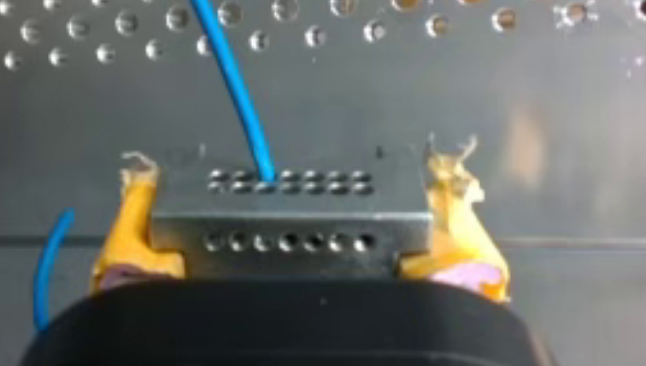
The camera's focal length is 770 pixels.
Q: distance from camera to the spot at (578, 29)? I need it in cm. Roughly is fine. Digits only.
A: 23
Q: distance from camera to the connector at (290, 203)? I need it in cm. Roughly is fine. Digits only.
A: 12
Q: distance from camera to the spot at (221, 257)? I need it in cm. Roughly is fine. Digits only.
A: 12
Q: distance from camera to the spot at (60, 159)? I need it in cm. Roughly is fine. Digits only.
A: 29
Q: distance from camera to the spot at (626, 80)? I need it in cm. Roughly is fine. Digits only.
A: 23
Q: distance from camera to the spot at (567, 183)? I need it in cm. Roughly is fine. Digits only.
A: 24
